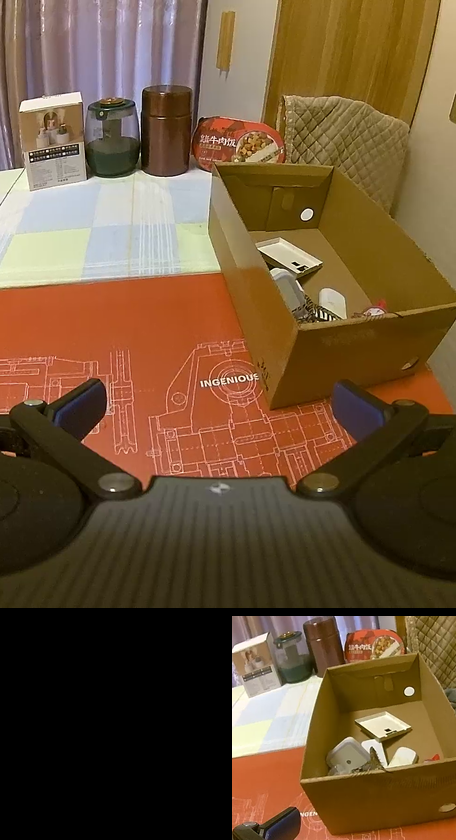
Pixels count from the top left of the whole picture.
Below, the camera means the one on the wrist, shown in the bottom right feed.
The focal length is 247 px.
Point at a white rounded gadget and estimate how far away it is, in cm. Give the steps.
Pixel: (403, 757)
Edges: (392, 758), (417, 754)
Span in the image = √((417 - 392)² + (758 - 754)²) = 25 px
True span ≈ 4.8 cm
Distance = focal length × true span / span in the image = 247 × 4.8 / 25 = 47.4 cm
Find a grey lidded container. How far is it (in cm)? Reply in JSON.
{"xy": [348, 755], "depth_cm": 41.7}
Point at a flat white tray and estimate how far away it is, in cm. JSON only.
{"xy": [382, 725], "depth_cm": 53.6}
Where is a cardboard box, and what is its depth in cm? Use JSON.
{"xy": [381, 786], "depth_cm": 29.6}
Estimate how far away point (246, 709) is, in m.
0.73
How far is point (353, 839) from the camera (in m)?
0.36
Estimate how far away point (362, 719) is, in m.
0.54
